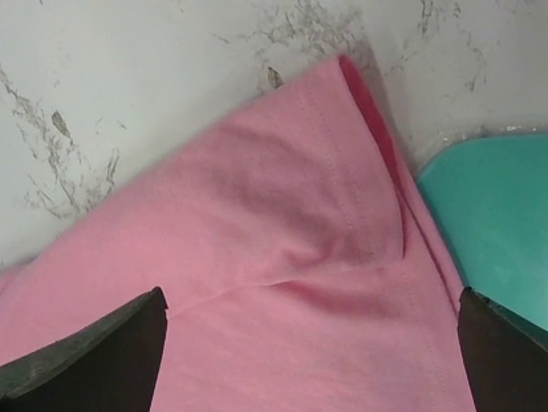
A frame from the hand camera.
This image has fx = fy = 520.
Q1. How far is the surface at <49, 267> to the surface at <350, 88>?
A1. approx. 188 mm

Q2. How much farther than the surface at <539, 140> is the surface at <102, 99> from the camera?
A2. approx. 84 mm

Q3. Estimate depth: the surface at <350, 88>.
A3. approx. 217 mm

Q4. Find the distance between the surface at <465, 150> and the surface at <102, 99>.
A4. approx. 180 mm

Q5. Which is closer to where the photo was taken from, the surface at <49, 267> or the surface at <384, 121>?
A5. the surface at <384, 121>

